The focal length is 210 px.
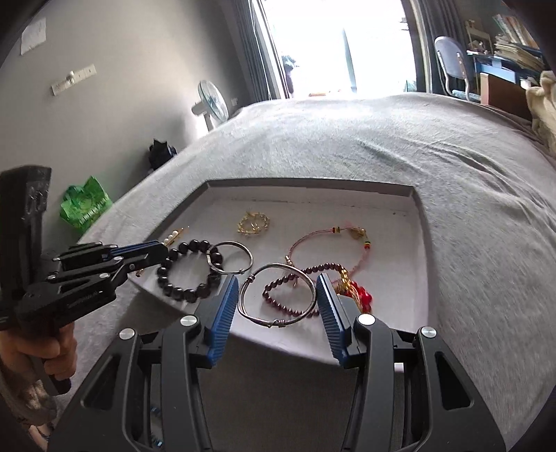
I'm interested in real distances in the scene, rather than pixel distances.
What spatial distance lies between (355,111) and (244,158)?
39.9cm

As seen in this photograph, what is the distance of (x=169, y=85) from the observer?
131.1cm

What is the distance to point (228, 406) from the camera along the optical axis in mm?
112

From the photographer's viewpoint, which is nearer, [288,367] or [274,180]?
[288,367]

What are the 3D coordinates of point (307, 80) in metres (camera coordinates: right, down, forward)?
(0.418, -1.951, 2.317)

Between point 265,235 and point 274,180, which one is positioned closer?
point 265,235

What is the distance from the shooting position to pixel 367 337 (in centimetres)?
6.6

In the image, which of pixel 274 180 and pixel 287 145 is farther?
pixel 287 145

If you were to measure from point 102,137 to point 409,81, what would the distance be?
2.832 m

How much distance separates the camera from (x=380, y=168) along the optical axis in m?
0.302

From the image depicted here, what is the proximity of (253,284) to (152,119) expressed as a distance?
5.488ft

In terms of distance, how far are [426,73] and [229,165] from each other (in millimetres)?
2330

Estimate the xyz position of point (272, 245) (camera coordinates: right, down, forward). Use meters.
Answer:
(-0.003, 0.019, 0.229)

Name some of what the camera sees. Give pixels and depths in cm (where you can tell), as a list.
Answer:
- grey bed (347, 138): 41.0 cm
- bigger silver bangle (278, 296)

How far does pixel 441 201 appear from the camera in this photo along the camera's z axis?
0.212m

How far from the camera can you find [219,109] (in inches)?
60.36

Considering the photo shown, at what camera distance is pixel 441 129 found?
37.6 centimetres

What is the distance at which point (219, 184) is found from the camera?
1.007ft
